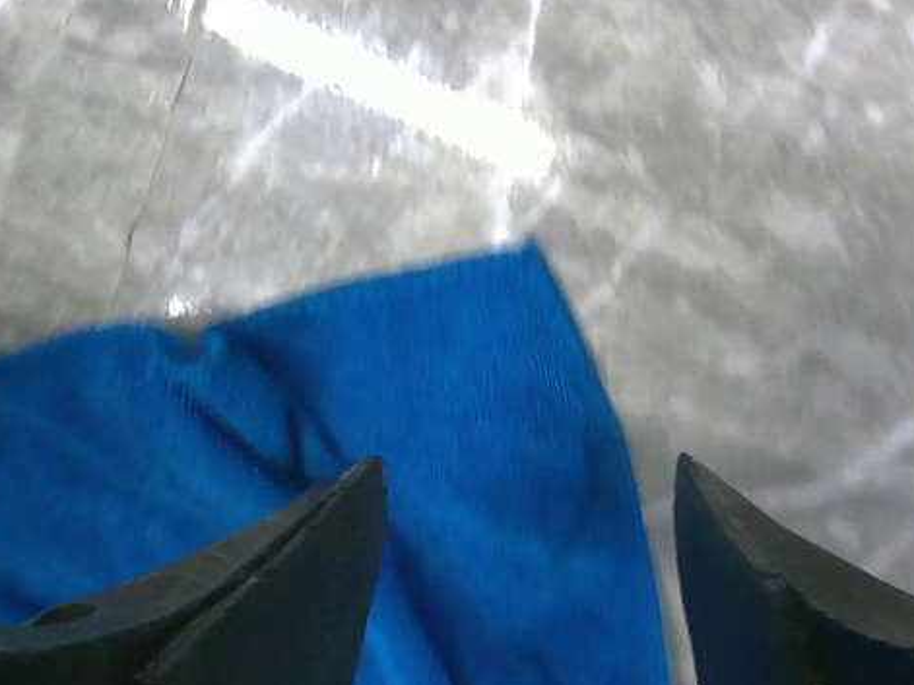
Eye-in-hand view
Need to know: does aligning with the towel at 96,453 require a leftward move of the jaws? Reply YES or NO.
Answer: YES
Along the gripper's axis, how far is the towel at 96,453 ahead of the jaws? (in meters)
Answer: 0.032m
